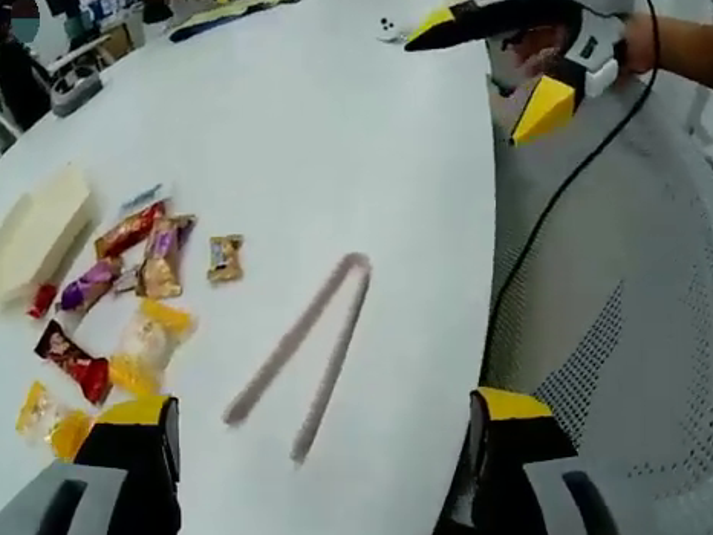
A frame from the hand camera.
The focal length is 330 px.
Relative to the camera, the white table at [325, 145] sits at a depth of 12.8 in.
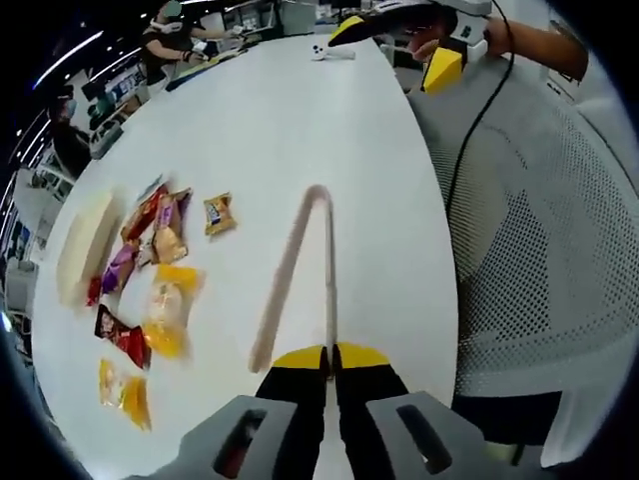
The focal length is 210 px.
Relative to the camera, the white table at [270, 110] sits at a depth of 10.5 in.
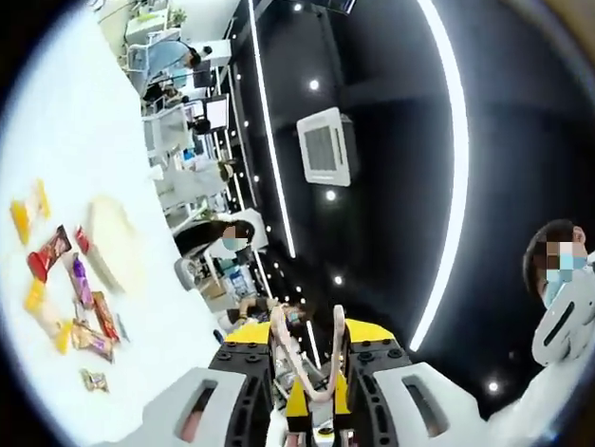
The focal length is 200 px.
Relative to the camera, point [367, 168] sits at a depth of 84.7 in.
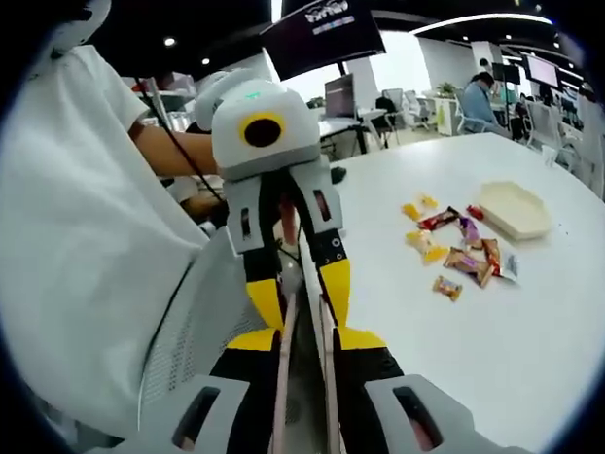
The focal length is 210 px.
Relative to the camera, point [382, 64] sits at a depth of 129.6 in.
